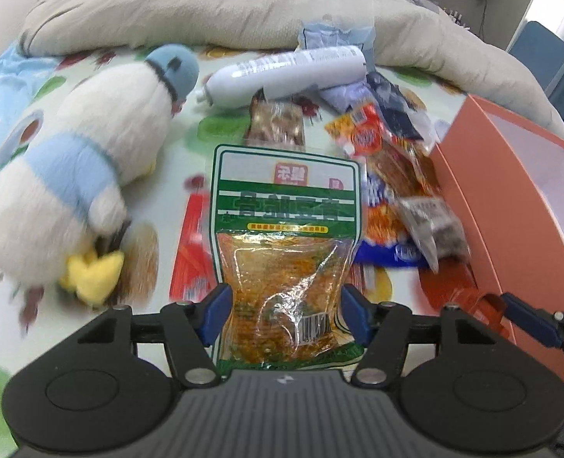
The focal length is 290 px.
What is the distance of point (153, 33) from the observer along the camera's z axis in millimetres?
382

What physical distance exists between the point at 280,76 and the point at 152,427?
0.353 meters

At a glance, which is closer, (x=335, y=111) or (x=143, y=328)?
(x=143, y=328)

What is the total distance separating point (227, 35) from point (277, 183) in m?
0.400

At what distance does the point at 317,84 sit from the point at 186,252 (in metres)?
0.268

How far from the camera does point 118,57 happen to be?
39.8 centimetres

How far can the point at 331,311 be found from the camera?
0.507ft

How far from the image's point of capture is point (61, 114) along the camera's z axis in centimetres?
16.8

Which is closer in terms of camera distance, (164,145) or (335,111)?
(164,145)

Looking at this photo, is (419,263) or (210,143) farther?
(210,143)

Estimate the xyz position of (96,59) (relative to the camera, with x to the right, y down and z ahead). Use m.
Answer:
(-0.350, -0.315, 0.391)

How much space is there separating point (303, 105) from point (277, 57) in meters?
0.080

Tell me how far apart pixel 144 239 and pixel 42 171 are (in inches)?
4.45

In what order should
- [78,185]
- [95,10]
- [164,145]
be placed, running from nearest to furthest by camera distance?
[78,185]
[164,145]
[95,10]

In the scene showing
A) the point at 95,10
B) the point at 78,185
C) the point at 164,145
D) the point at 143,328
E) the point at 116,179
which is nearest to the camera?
the point at 143,328

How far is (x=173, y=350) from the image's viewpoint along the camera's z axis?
0.069 m

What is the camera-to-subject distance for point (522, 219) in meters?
0.200

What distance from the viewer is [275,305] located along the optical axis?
0.153 metres

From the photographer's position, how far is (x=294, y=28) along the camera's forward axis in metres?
0.413

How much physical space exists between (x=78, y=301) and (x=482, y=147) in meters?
0.419

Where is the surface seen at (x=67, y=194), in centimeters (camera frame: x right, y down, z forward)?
(-14.0, -2.2, 15.0)

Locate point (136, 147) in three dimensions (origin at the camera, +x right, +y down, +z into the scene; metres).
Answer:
(-0.116, -0.064, 0.203)

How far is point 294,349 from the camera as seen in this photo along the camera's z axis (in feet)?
0.482
